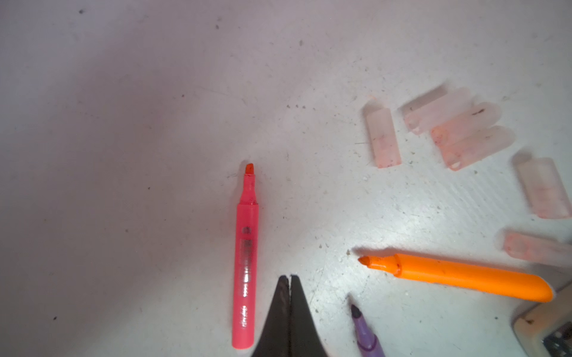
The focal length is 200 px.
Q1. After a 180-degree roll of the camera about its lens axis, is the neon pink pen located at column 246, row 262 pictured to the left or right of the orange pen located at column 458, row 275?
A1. Right.

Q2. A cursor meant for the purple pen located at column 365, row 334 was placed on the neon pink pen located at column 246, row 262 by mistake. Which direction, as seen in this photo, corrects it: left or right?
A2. Right.

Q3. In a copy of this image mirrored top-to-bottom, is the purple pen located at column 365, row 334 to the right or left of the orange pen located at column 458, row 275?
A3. Left.

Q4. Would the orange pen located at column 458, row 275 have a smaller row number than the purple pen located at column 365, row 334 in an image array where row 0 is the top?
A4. Yes.

